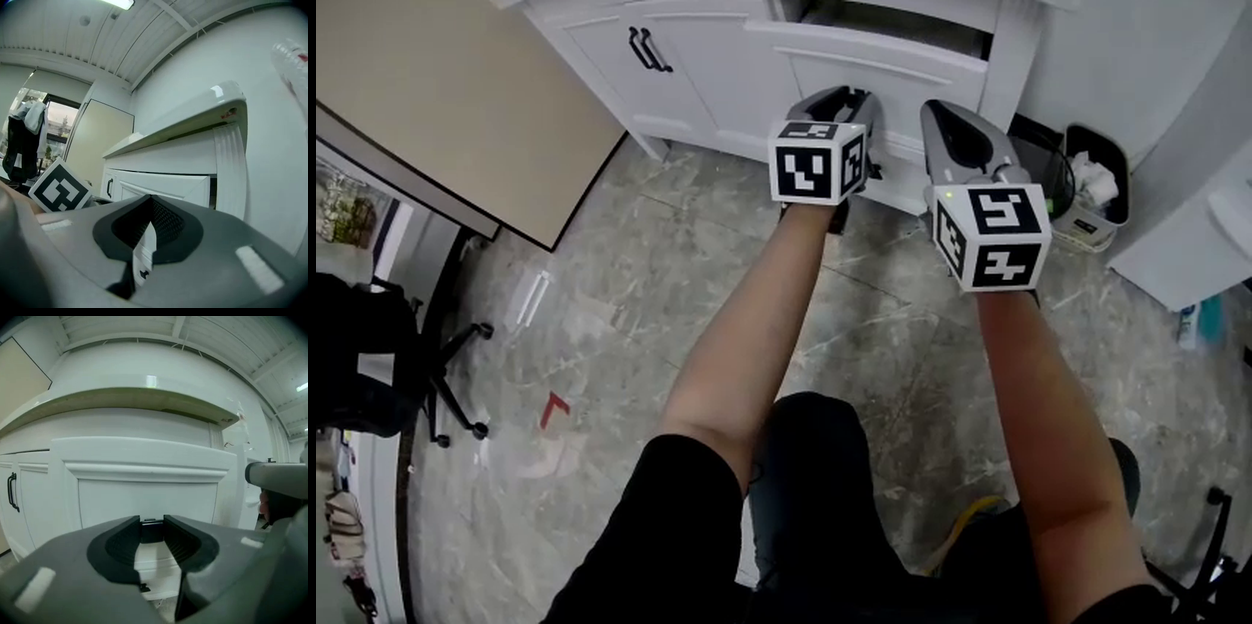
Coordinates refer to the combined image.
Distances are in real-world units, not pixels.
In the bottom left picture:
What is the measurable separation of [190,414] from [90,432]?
0.728 feet

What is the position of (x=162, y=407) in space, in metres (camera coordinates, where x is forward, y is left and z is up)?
(0.167, -0.018, 0.130)

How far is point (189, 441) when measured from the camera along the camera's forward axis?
0.187m

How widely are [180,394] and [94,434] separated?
0.181m

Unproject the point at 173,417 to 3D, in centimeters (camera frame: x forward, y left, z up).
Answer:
(18.1, -4.2, 11.5)

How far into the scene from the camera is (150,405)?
0.161 m

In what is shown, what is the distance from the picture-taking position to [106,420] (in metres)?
0.157

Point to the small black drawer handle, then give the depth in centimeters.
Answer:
(150,531), 10.3 centimeters

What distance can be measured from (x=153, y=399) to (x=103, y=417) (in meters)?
0.105

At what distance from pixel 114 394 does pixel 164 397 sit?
92 mm

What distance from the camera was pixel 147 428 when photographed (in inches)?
6.76

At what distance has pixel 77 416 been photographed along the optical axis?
5.73 inches

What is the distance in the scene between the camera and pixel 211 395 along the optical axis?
0.474 feet

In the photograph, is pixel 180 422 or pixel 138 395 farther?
pixel 180 422

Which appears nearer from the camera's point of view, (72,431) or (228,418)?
(72,431)

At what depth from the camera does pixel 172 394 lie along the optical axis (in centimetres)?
13.3

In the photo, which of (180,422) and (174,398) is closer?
(174,398)

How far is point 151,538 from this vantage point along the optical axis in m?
0.103
